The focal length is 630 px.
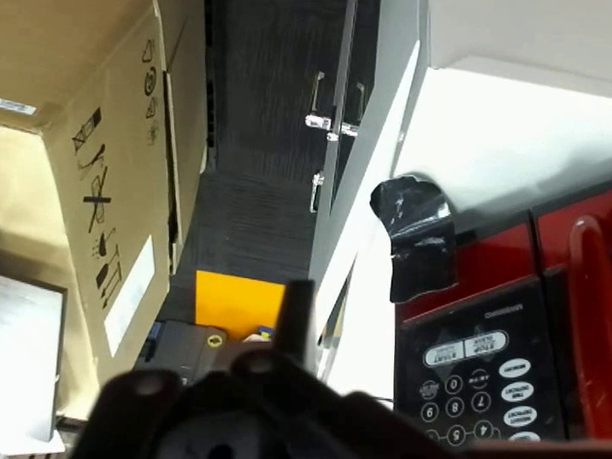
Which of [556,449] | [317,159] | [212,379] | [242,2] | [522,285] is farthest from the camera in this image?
[317,159]

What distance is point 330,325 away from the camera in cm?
68.7

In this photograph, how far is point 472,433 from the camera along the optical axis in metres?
0.324

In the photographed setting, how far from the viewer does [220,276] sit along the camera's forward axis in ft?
8.430

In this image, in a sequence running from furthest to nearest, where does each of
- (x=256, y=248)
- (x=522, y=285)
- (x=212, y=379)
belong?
(x=256, y=248) > (x=522, y=285) > (x=212, y=379)

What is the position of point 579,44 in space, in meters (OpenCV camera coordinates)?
(0.153, -0.104, 0.337)

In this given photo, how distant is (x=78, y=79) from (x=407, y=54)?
57.8 centimetres

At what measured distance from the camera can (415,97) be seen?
14.32 inches

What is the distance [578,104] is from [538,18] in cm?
5.7

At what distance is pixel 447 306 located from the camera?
1.227 ft

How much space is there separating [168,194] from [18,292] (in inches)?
17.32

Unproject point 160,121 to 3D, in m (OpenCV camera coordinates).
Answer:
(-0.259, -0.194, 1.164)

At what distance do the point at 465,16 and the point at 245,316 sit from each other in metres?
2.505

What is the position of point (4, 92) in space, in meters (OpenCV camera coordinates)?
(-0.363, -0.167, 0.808)

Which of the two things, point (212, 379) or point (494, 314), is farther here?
point (494, 314)

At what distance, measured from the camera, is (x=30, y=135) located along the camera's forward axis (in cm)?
77.7

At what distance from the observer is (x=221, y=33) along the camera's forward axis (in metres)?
1.676

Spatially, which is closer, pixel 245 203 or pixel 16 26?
pixel 16 26

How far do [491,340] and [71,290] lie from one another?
2.565ft

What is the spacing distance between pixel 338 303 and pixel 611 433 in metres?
0.419

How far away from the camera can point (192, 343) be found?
2807mm

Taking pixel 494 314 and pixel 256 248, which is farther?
pixel 256 248

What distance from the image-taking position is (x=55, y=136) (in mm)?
803
